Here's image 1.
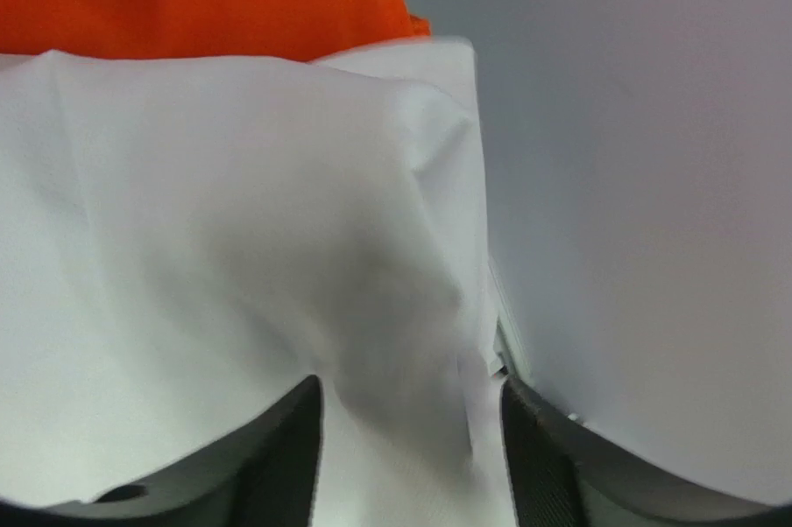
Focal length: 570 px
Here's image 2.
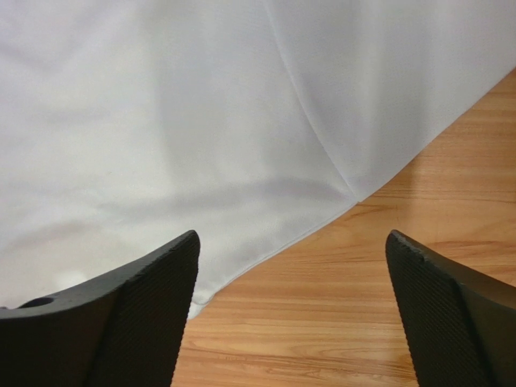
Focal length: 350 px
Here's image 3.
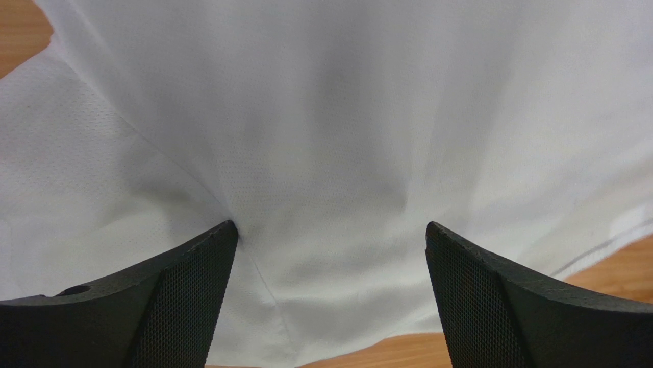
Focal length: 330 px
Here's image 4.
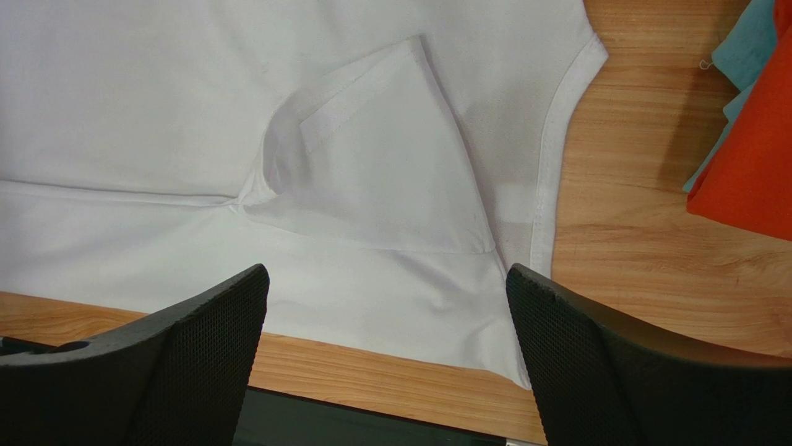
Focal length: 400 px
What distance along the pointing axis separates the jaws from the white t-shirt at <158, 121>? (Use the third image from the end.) 7.7 centimeters along the approach axis.
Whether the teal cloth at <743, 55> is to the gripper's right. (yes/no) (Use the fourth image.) yes
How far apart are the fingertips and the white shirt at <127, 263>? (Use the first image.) 9.2 centimeters.
